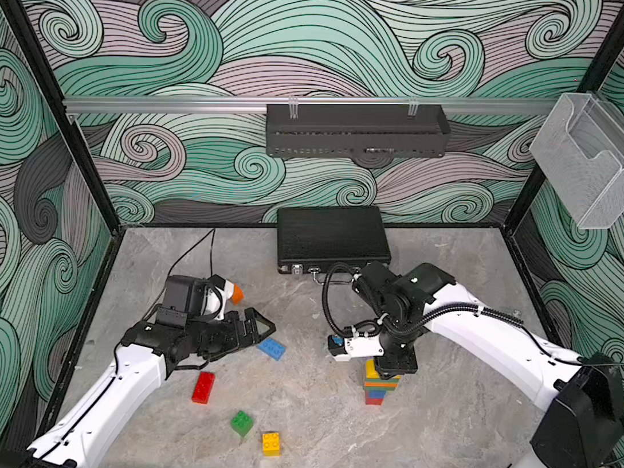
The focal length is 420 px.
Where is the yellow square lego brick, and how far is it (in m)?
(271, 442), 0.807 m
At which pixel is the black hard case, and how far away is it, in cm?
(307, 239), 113.4 cm
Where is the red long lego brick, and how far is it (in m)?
(205, 381), 0.909 m
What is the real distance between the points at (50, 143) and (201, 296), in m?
0.607
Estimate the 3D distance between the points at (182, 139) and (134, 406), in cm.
74.1
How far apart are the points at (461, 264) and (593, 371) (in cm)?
70.1
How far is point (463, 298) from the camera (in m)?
0.550
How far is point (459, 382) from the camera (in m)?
0.927
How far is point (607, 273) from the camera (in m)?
0.907
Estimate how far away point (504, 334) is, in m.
0.507
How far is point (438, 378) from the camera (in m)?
0.931
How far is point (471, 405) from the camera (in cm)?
89.0
